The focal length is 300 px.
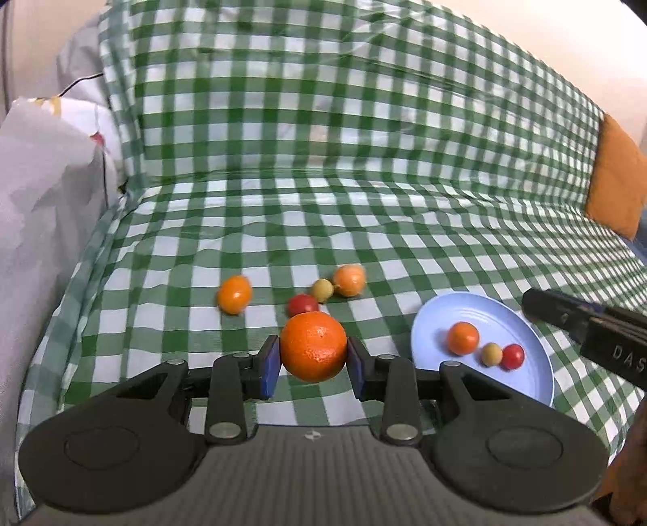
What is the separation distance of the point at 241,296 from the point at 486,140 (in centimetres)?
66.1

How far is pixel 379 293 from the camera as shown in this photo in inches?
14.80

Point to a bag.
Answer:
(45, 194)

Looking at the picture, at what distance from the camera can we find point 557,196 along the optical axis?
0.729 m

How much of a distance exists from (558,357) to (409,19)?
664 millimetres

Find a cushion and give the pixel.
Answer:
(617, 182)

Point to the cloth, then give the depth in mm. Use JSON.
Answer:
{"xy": [364, 227], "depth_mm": 462}

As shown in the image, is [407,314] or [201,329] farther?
[407,314]

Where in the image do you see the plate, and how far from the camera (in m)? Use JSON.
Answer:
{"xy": [485, 312], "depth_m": 0.352}

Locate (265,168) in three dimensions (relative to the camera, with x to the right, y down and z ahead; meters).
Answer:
(-0.092, -0.190, 0.536)

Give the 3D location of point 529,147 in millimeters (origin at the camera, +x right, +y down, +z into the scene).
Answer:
(588, -335, 618)

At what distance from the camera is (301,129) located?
0.515 metres

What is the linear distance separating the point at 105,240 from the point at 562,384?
66.0 centimetres

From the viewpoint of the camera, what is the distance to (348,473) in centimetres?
4.8

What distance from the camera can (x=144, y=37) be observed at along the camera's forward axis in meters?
0.342

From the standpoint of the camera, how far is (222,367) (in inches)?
3.55

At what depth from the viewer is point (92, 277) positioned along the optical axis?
0.298 m

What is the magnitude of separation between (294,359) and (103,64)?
0.551m

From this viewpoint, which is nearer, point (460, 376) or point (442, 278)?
point (460, 376)

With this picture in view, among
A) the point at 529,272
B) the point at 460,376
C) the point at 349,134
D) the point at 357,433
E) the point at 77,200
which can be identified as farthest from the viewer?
the point at 349,134

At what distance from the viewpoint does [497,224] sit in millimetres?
563
